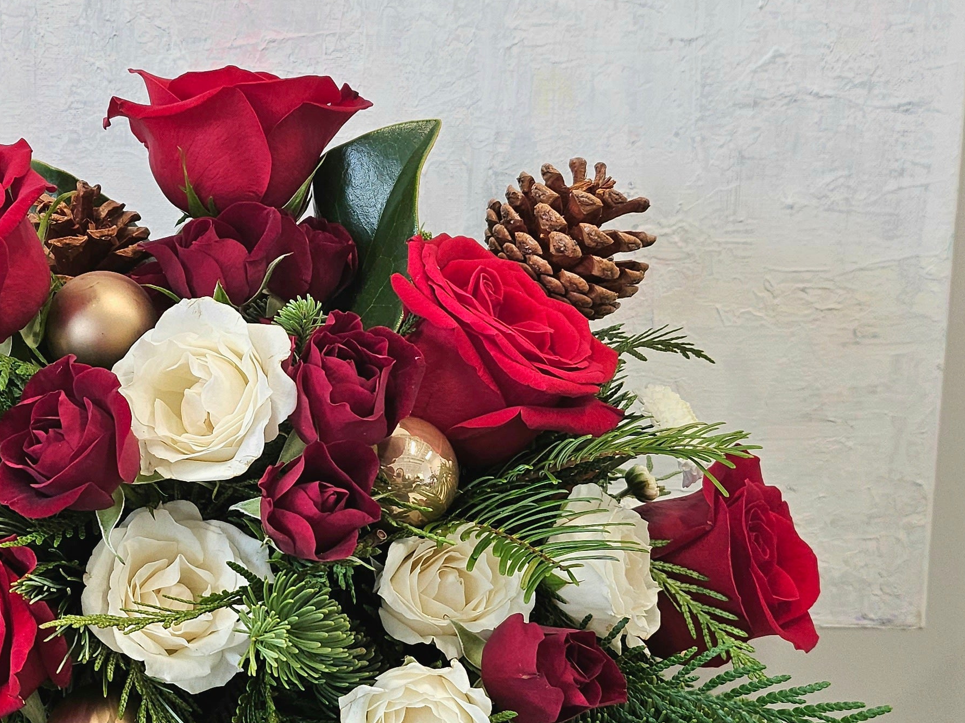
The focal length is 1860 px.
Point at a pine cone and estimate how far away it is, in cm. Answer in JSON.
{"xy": [571, 236], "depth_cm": 58.4}
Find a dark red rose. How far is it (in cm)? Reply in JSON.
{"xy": [236, 134], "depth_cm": 55.4}
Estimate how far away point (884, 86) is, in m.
0.769
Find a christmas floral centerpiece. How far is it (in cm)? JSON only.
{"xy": [216, 601], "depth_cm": 49.5}
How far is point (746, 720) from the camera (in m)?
0.537
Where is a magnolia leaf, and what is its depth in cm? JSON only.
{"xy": [377, 205], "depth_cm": 59.2}
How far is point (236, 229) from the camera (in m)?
0.560
